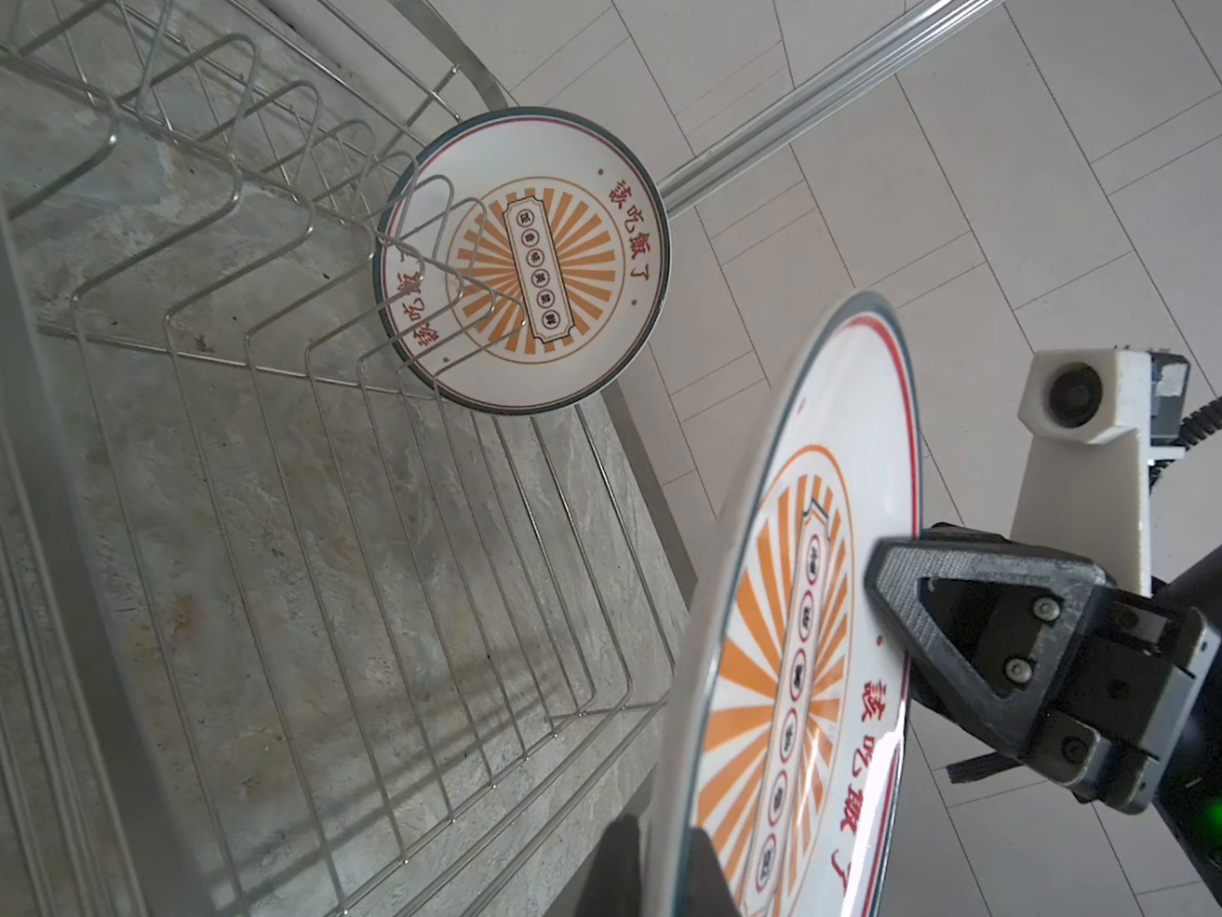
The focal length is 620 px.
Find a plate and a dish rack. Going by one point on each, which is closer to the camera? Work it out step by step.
Plate: at (524, 197), depth ≈ 39.2 cm
Dish rack: at (307, 605), depth ≈ 27.0 cm
Comparison: 27.0 < 39.2
Answer: dish rack
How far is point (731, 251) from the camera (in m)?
0.795
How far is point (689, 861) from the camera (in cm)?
8.0
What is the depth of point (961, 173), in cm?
69.7
